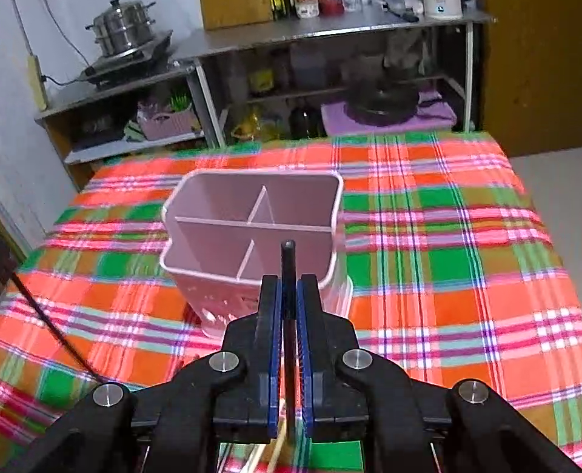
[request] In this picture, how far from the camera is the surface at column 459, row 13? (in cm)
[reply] Roughly 104.9 cm.
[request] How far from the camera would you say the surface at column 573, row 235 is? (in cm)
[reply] Estimated at 118.8 cm.
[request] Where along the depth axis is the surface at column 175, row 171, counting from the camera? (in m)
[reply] 0.632 m.
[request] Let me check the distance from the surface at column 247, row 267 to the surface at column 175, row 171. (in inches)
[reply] It's about 15.4 in.
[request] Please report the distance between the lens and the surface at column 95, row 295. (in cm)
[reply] Close to 43.3 cm.
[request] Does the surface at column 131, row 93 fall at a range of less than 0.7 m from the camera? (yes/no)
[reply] No
